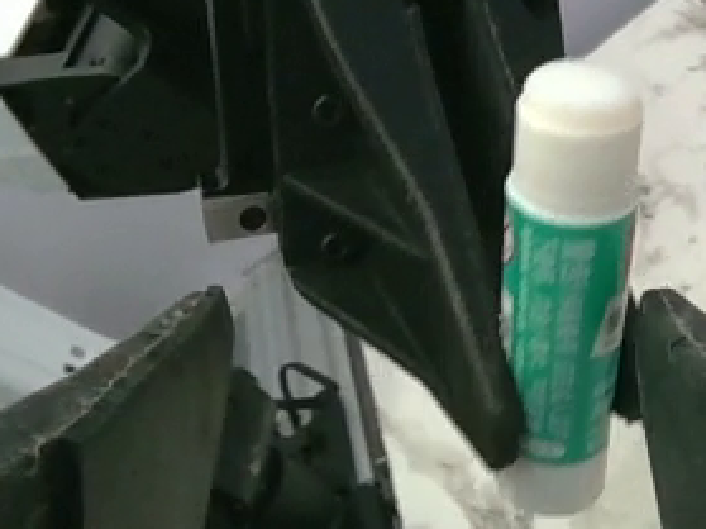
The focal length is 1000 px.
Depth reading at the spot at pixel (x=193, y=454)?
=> 13.3 centimeters
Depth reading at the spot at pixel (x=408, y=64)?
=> 17.3 centimeters
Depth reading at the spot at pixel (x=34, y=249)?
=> 84.6 centimeters
